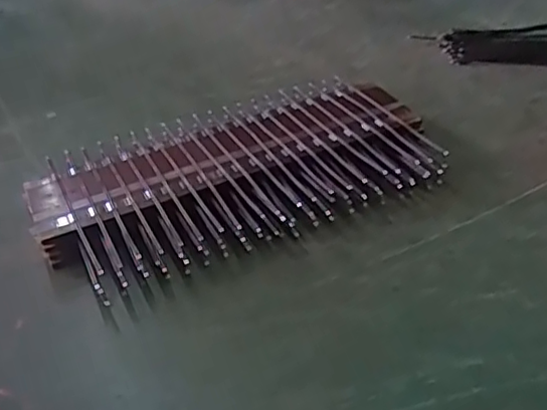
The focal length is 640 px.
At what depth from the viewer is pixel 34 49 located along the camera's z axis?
25.30 inches

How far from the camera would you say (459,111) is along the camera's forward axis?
1.660ft

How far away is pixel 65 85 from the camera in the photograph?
60.1 cm

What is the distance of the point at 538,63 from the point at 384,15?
0.159 m

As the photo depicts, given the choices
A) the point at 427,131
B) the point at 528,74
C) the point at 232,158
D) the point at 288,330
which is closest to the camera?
the point at 288,330

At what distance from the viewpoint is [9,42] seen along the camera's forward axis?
25.95 inches

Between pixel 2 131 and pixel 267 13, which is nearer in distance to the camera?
pixel 2 131

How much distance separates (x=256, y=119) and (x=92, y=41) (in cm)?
28.6

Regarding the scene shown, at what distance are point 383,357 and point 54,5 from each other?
57.5 cm

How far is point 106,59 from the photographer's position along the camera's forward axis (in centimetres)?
63.6

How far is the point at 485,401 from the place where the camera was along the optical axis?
0.309 metres

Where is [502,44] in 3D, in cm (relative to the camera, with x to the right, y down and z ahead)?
(20.2, -14.3, 57.7)

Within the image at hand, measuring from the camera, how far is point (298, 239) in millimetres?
399

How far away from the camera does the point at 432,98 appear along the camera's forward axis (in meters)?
0.521

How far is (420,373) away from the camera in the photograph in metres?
0.323

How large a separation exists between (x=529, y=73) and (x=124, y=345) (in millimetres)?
402

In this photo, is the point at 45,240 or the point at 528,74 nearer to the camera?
the point at 45,240

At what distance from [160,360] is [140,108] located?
0.300m

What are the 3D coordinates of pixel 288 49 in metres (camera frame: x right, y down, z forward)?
(0.013, -0.146, 0.597)

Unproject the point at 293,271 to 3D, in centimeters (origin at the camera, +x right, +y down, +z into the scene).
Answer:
(1.1, 3.9, 37.9)

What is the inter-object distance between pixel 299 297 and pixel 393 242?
0.241 feet

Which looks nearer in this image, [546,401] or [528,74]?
[546,401]

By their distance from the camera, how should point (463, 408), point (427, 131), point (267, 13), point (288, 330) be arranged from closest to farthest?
1. point (463, 408)
2. point (288, 330)
3. point (427, 131)
4. point (267, 13)
